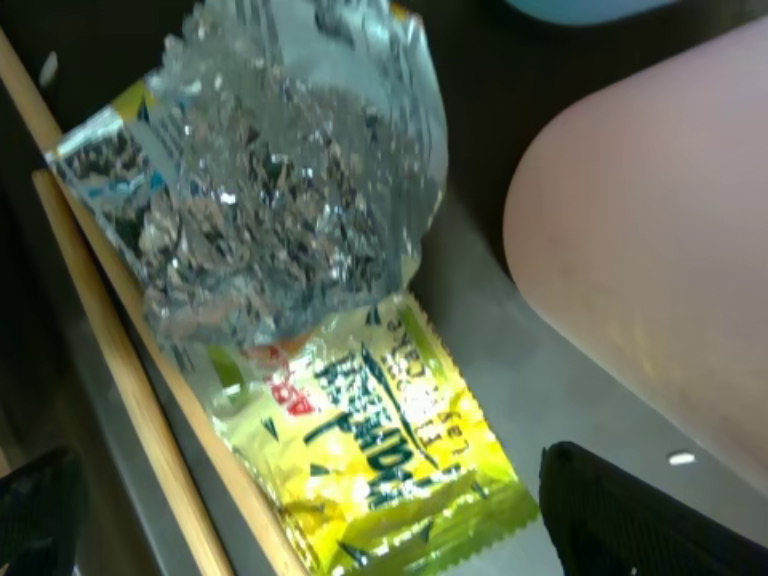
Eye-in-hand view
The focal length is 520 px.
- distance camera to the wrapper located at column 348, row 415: 12 cm.
